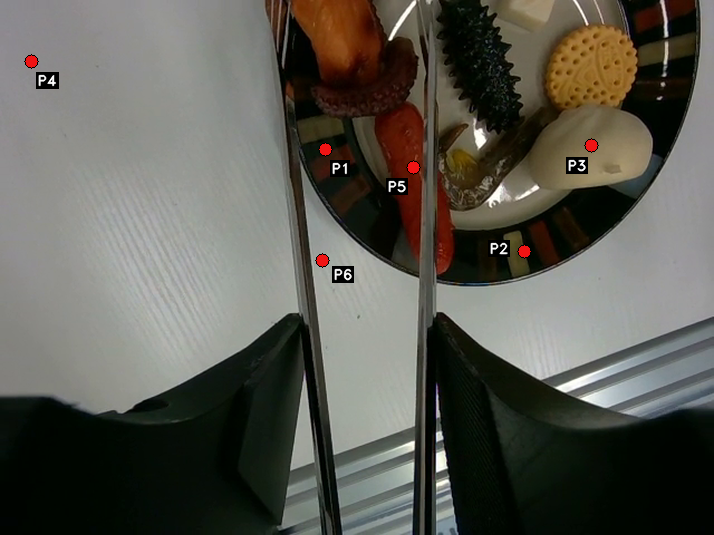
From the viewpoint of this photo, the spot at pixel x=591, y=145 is two hundred nine millimetres away.
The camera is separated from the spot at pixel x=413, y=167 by two hundred twenty-nine millimetres.
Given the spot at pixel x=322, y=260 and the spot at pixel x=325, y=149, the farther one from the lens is the spot at pixel x=322, y=260.
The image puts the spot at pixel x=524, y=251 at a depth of two hundred sixty-nine millimetres.
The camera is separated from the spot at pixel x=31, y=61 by two hundred twenty-four millimetres.
